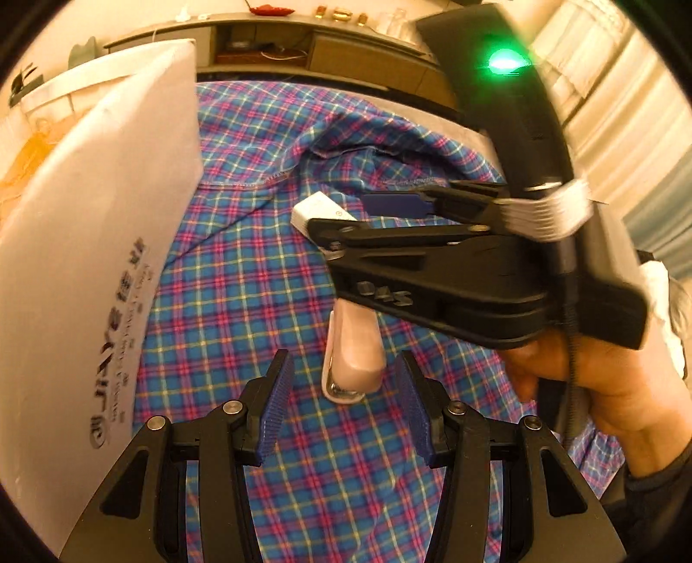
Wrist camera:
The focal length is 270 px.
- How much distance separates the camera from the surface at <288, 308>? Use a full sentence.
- The z-distance from the camera to the surface at <288, 308> is 6.5 inches.
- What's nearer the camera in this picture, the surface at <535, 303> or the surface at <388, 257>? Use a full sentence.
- Weighing the surface at <535, 303> against the surface at <388, 257> for camera distance, the nearer is the surface at <535, 303>.
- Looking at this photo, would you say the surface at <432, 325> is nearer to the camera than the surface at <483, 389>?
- yes
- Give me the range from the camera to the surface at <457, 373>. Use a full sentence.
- The surface at <457, 373> is at a depth of 6.8 inches.
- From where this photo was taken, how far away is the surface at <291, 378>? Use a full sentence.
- From the lens, the surface at <291, 378> is about 4.6 inches away.
